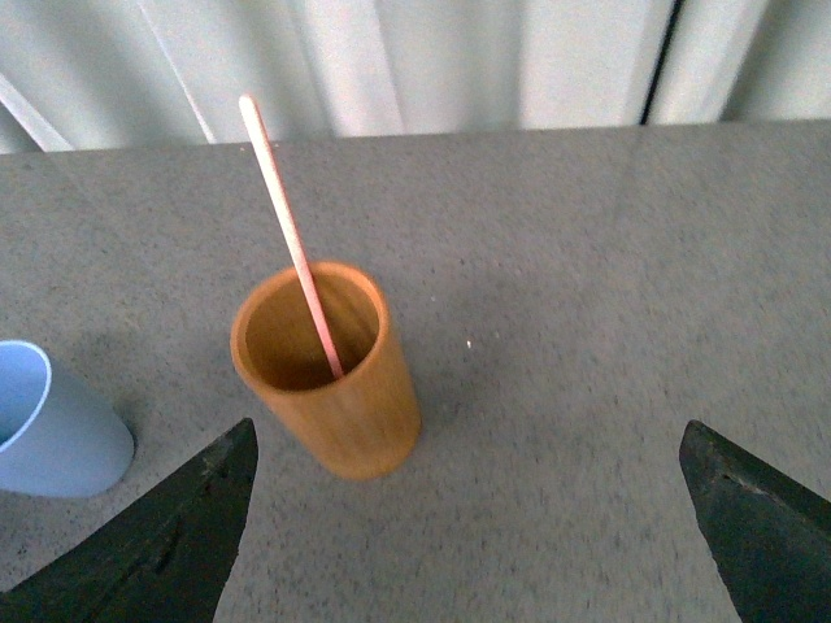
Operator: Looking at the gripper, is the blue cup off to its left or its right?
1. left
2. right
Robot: 1.
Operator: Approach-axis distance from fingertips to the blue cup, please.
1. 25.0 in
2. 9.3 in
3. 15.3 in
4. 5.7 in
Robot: 4.
